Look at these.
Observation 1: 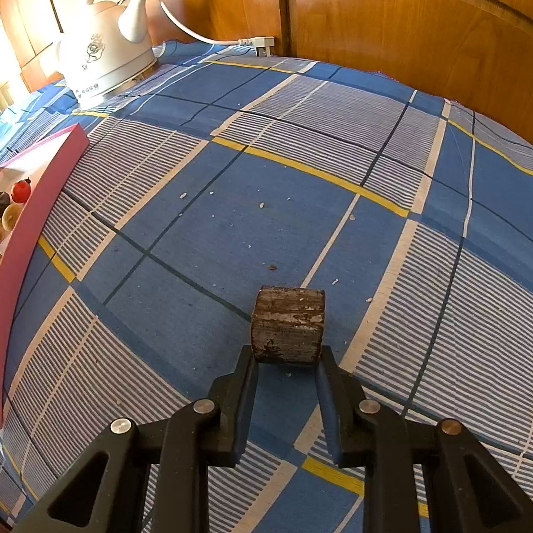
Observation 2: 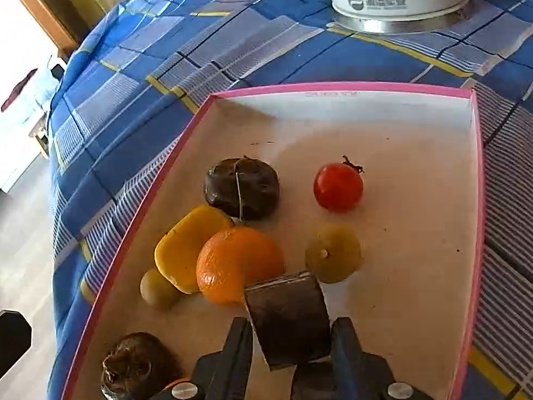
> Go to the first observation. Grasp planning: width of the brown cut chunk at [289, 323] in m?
It measures about 0.028 meters.
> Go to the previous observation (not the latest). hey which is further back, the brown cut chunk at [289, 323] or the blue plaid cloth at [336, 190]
The farther one is the blue plaid cloth.
